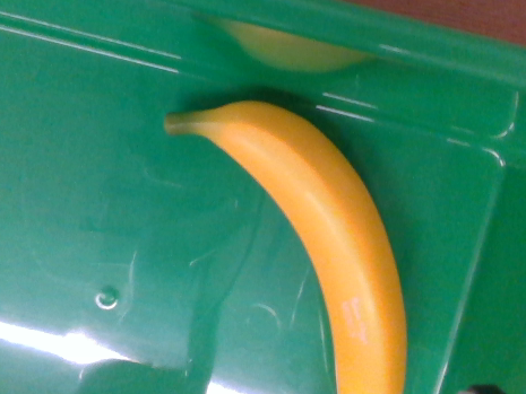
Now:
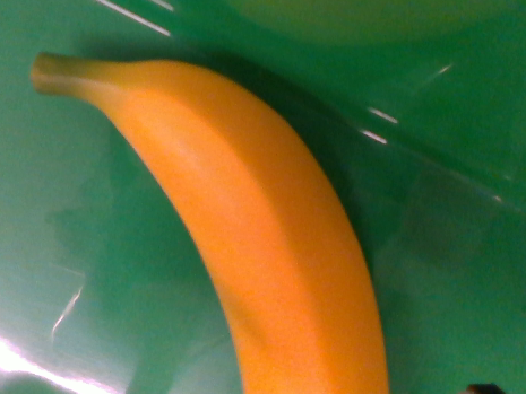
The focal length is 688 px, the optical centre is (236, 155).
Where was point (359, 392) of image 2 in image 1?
[376, 255]
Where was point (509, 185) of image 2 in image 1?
[442, 128]
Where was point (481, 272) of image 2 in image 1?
[436, 181]
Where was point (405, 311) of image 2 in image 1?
[397, 212]
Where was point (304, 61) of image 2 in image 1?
[310, 83]
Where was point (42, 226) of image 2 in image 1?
[181, 208]
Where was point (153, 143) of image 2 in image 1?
[241, 150]
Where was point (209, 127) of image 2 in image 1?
[270, 135]
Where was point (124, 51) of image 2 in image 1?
[207, 99]
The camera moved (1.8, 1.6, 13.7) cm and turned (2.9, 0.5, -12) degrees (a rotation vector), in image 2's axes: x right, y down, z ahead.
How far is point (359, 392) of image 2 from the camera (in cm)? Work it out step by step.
Match in image 1: (376, 255)
Lens distortion: small
Corrected for the turn = (376, 255) rotated by (-2.9, -0.5, 12) degrees = (343, 317)
Shift in y = 317 − 392 = -75 px
Pixels from centre = 317 − 155 = 162 px
Depth = (focal length × move down − pixels from centre × move ahead) / shift = (688 × 1.6 − 162 × 13.7) / (-75) = (1100.8 − 2219.4) / (-75) = -1118.6 / (-75) = 14.9 cm
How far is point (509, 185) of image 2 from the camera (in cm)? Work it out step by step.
Match in image 1: (442, 128)
Lens distortion: small
Corrected for the turn = (442, 128) rotated by (-2.9, -0.5, 12) degrees = (433, 205)
Shift in x = 433 − 509 = -76 px
Pixels from centre = 433 − 236 = 197 px
Depth = (focal length × move right − pixels from centre × move ahead) / shift = (688 × 1.8 − 197 × 13.7) / (-76) = (1238.4 − 2698.9) / (-76) = -1460.5 / (-76) = 19.2 cm
